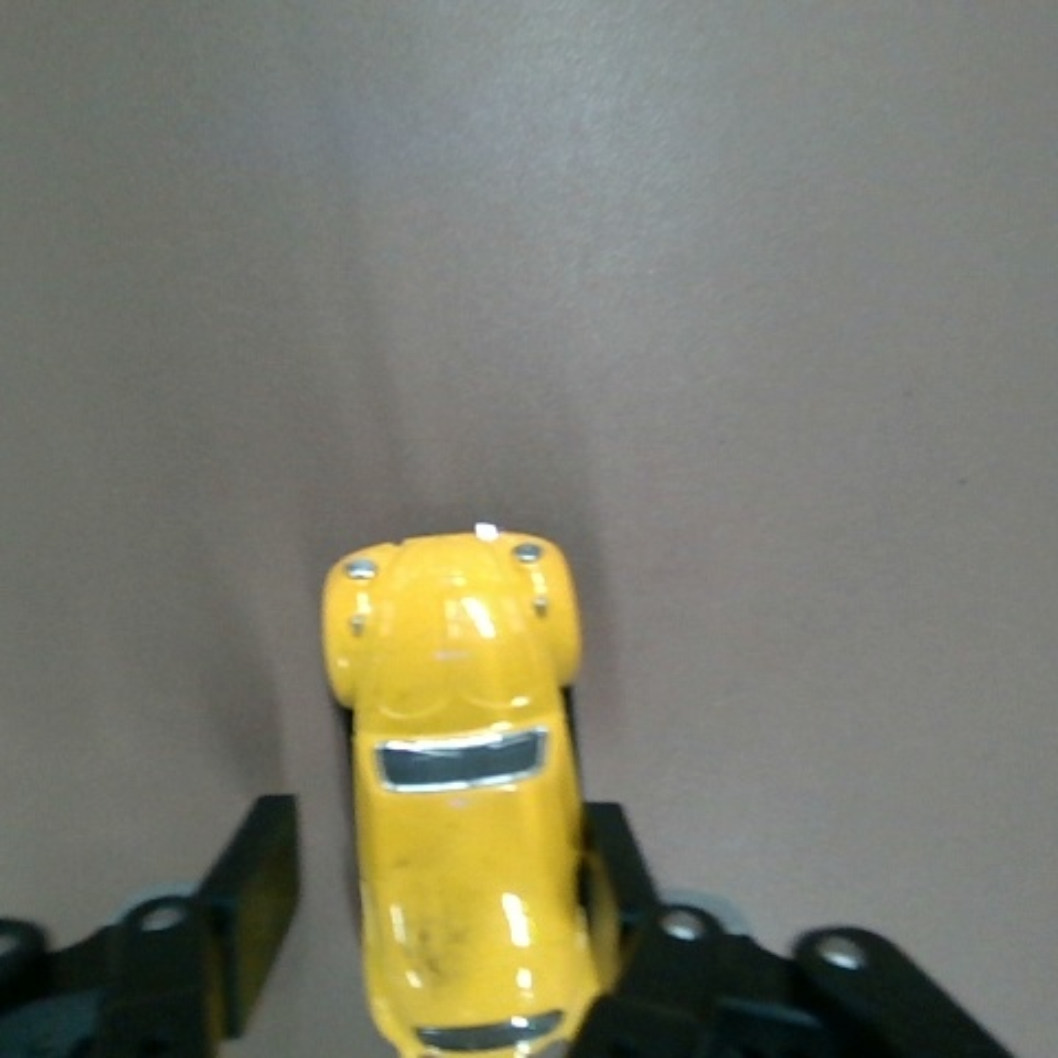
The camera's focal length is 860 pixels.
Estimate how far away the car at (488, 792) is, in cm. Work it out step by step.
Actual span ≈ 3.5 cm
Edge pixels: (356, 806), (575, 783)
Span in the image = √((575 - 356)² + (806 - 783)²) = 220 px
Distance = focal length · actual span / span in the image = 860 · 3.5 / 220 = 13.7 cm
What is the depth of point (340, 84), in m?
0.163
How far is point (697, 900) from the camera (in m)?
0.165
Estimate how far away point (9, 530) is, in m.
0.162
